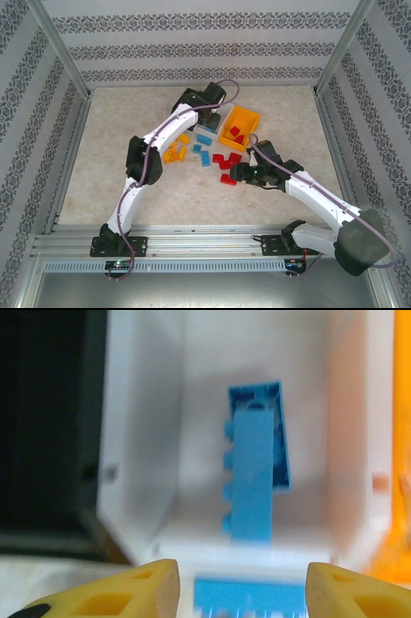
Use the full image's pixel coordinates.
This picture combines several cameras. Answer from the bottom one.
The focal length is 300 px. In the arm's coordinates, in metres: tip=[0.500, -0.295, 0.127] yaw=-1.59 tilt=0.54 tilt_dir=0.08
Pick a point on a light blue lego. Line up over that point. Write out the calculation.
Light blue lego: at (257, 463)
Spot straight below the gripper: (249, 547)
Error right in the picture ≈ 0.004 m
Error up in the picture ≈ 0.039 m
Picture right, in the arm's axes = (cos(yaw), sin(yaw)) = (cos(-1.59), sin(-1.59)) = (-0.019, -1.000)
Picture up, in the arm's axes = (-sin(yaw), cos(yaw)) = (1.000, -0.019)
Move = error right · picture right + error up · picture up = 0.004 · (-0.019, -1.000) + 0.039 · (1.000, -0.019) = (0.039, -0.005) m
New position = tip + move = (0.500, -0.295) + (0.039, -0.005) = (0.539, -0.300) m
Length of the move = √(0.039² + (-0.005)²) = 0.039 m
Already lined up (within 0.02 m)? 0.039 ≥ 0.02, so no
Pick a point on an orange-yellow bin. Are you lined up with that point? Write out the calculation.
Orange-yellow bin: at (406, 347)
Spot straight below the gripper: (249, 547)
Error right in the picture ≈ 0.063 m
Error up in the picture ≈ 0.082 m
Picture right, in the arm's axes = (cos(yaw), sin(yaw)) = (cos(-1.59), sin(-1.59)) = (-0.019, -1.000)
Picture up, in the arm's axes = (-sin(yaw), cos(yaw)) = (1.000, -0.019)
Move = error right · picture right + error up · picture up = 0.063 · (-0.019, -1.000) + 0.082 · (1.000, -0.019) = (0.081, -0.065) m
New position = tip + move = (0.500, -0.295) + (0.081, -0.065) = (0.581, -0.360) m
Length of the move = √(0.081² + (-0.065)²) = 0.104 m
Lined up (within 0.02 m)? 0.104 ≥ 0.02, so no
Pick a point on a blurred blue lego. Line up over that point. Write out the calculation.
Blurred blue lego: at (248, 600)
Spot straight below the gripper: (249, 547)
Error right in the picture ≈ -0.001 m
Error up in the picture ≈ -0.034 m
Picture right, in the arm's axes = (cos(yaw), sin(yaw)) = (cos(-1.59), sin(-1.59)) = (-0.019, -1.000)
Picture up, in the arm's axes = (-sin(yaw), cos(yaw)) = (1.000, -0.019)
Move = error right · picture right + error up · picture up = -0.001 · (-0.019, -1.000) + (-0.034) · (1.000, -0.019) = (-0.034, 0.002) m
New position = tip + move = (0.500, -0.295) + (-0.034, 0.002) = (0.466, -0.293) m
Length of the move = √((-0.034)² + 0.002²) = 0.034 m
Already lined up (within 0.02 m)? 0.034 ≥ 0.02, so no
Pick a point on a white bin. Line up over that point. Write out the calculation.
White bin: at (138, 455)
Spot straight below the gripper: (249, 547)
Error right in the picture ≈ -0.052 m
Error up in the picture ≈ 0.043 m
Picture right, in the arm's axes = (cos(yaw), sin(yaw)) = (cos(-1.59), sin(-1.59)) = (-0.019, -1.000)
Picture up, in the arm's axes = (-sin(yaw), cos(yaw)) = (1.000, -0.019)
Move = error right · picture right + error up · picture up = -0.052 · (-0.019, -1.000) + 0.043 · (1.000, -0.019) = (0.044, 0.051) m
New position = tip + move = (0.500, -0.295) + (0.044, 0.051) = (0.544, -0.244) m
Length of the move = √(0.044² + 0.051²) = 0.067 m
Already lined up (within 0.02 m)? 0.067 ≥ 0.02, so no
